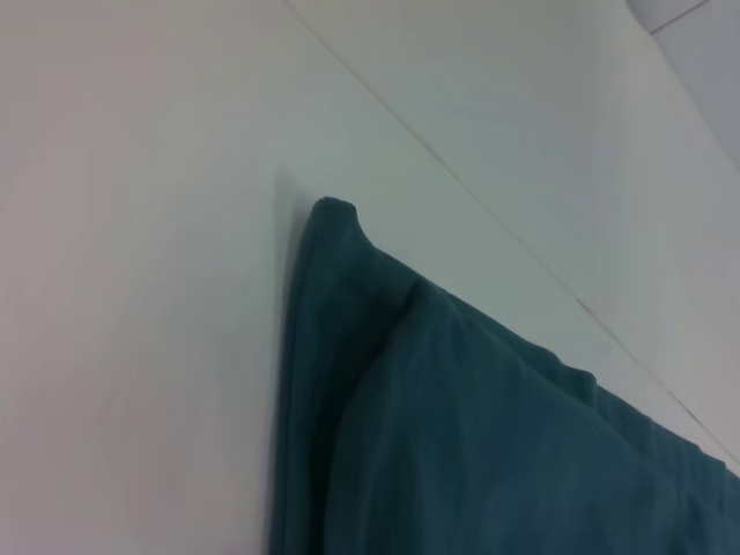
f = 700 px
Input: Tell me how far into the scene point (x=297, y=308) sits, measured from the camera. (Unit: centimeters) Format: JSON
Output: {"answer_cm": 22.7}
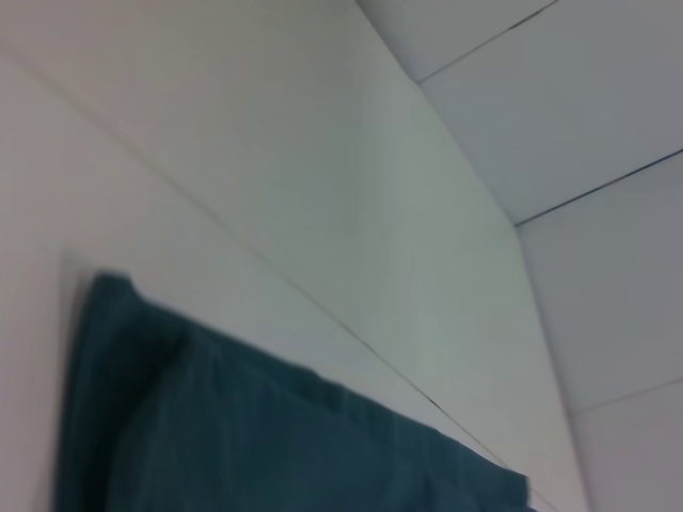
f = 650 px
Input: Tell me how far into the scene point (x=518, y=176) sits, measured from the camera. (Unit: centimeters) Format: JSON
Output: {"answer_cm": 114.2}
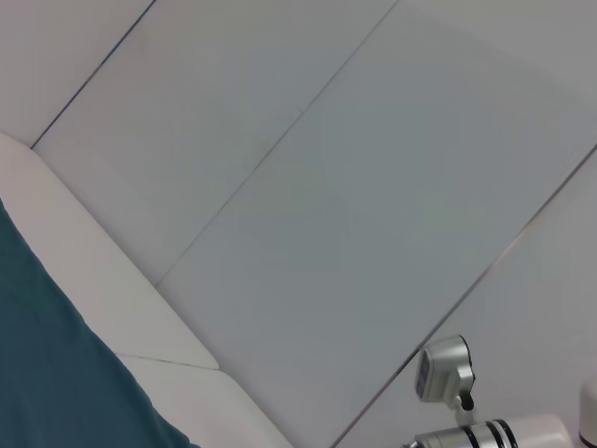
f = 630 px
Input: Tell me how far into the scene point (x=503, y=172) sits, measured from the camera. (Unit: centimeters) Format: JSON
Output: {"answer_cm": 87.4}
